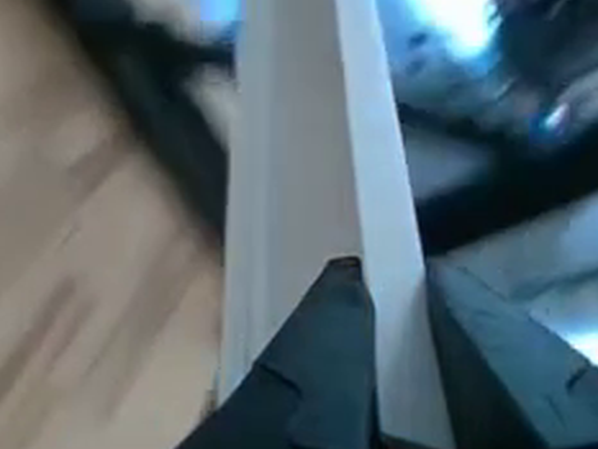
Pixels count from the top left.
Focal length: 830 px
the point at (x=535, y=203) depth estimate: 48.5 centimeters
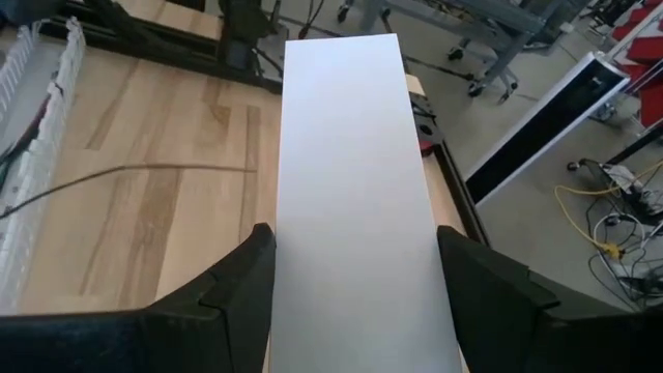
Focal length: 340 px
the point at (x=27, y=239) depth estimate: 29.2 centimeters
